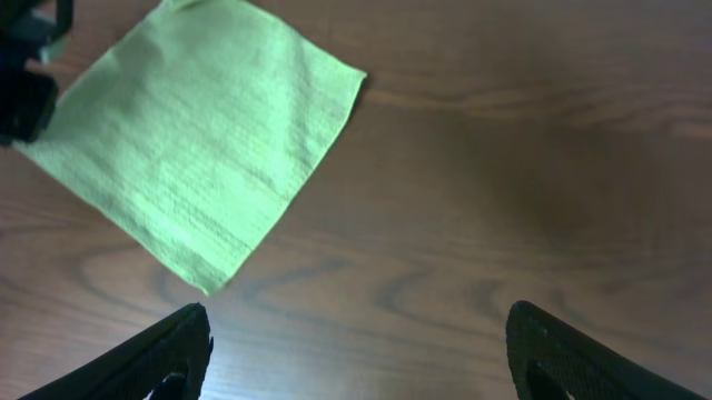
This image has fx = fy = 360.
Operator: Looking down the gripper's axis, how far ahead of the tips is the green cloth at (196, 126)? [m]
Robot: 0.338 metres.
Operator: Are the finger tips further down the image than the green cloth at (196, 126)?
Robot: Yes.
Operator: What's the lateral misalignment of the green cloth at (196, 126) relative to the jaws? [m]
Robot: Left 0.182 metres.
